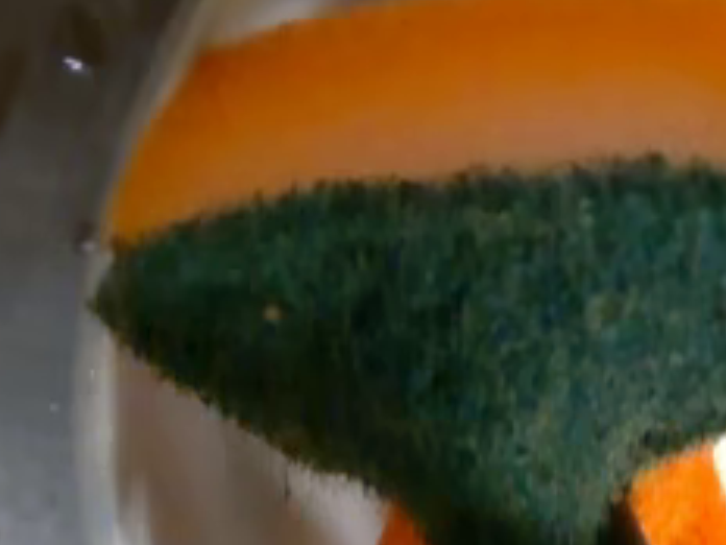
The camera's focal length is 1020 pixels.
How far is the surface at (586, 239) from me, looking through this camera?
That's 0.067 m.

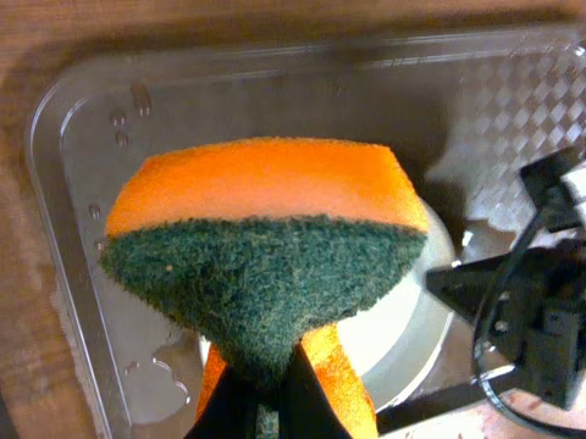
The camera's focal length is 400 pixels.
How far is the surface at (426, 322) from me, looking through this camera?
That's 0.320 m.

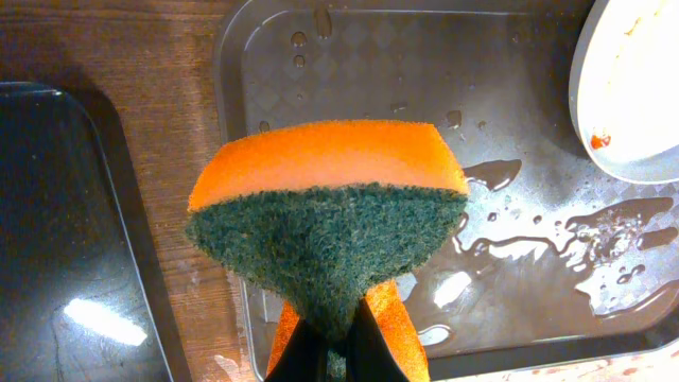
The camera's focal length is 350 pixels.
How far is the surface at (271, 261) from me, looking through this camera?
That's 0.075 m.

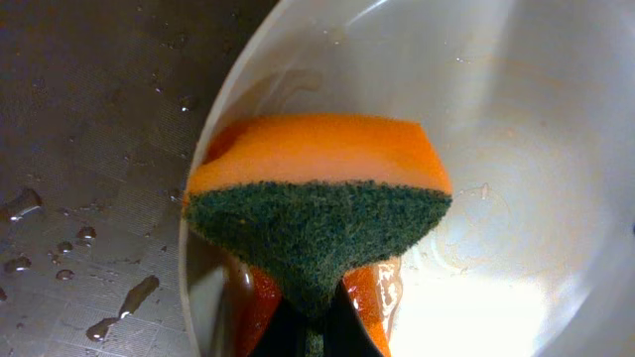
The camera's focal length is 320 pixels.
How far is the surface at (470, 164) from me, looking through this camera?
That's 0.105 m.

